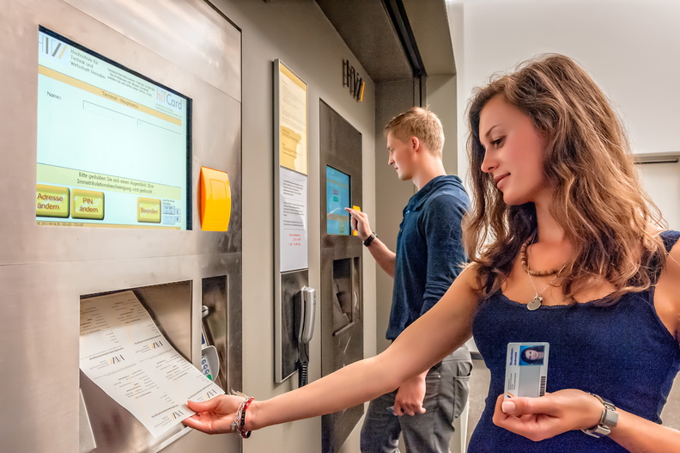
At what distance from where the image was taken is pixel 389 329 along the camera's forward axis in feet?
5.76

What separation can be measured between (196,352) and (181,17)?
74 centimetres

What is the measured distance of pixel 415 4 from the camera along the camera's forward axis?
200 centimetres

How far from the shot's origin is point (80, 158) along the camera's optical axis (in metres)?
0.77

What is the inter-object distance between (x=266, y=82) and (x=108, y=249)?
815mm

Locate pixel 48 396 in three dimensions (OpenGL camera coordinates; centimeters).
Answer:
(-44, -26, -70)

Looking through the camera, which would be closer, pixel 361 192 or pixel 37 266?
pixel 37 266

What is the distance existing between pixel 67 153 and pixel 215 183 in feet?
1.30

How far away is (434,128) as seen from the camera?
1943 mm

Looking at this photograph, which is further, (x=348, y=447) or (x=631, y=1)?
(x=631, y=1)

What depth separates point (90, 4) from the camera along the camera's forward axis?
2.58 feet

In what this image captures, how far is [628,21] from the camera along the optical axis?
12.6 feet

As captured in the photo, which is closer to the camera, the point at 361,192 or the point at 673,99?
the point at 361,192

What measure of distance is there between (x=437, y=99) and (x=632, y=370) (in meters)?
2.38

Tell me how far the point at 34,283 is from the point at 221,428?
0.47 meters

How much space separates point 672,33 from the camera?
3793 mm

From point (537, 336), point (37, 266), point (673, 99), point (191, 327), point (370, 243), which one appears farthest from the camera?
point (673, 99)

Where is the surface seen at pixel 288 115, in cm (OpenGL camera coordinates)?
(-18, 37, -156)

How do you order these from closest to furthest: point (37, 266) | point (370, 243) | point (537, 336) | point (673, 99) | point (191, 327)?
1. point (37, 266)
2. point (537, 336)
3. point (191, 327)
4. point (370, 243)
5. point (673, 99)

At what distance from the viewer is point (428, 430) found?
5.36 feet

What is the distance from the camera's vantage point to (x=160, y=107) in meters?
0.96

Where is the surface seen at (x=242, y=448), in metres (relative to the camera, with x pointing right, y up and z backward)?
(-0.27, -0.61, -1.28)

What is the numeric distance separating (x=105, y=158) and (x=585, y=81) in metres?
0.93
